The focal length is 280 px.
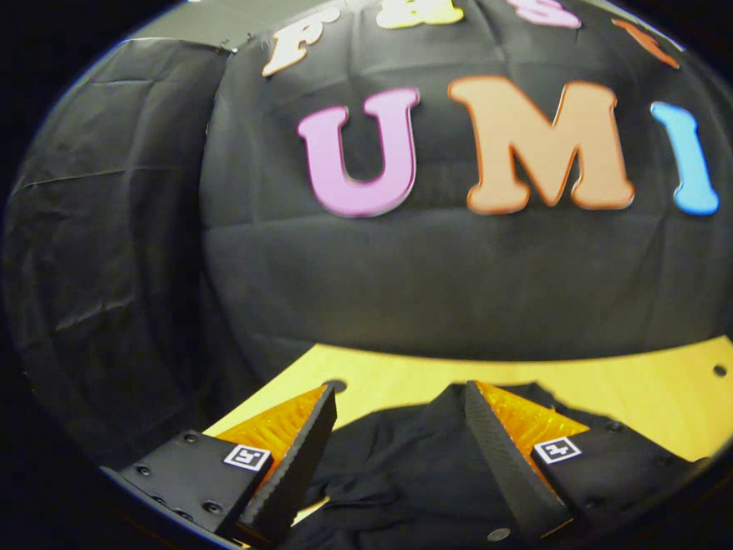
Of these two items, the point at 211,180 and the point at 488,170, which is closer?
the point at 488,170

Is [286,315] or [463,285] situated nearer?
[463,285]

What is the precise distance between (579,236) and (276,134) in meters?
0.802

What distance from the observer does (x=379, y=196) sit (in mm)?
585

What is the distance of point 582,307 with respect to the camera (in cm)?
47.1

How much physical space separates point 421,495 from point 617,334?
0.596 m

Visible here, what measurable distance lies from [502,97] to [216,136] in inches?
34.26

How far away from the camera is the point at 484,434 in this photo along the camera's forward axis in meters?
0.095

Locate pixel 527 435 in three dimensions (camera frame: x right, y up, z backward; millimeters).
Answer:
(61, -70, -76)

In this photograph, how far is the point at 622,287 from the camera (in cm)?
41.6

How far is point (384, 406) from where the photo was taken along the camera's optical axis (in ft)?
1.439

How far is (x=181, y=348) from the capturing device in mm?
775

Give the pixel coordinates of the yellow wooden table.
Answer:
[642,391]

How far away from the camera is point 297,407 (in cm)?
11.4

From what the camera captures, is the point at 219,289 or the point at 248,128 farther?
the point at 219,289

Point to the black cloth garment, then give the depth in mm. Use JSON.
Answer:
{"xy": [400, 482], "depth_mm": 259}

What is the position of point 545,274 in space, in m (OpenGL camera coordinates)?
(0.372, 0.007, -0.492)

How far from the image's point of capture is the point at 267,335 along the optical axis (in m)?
0.860

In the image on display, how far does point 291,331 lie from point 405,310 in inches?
14.91
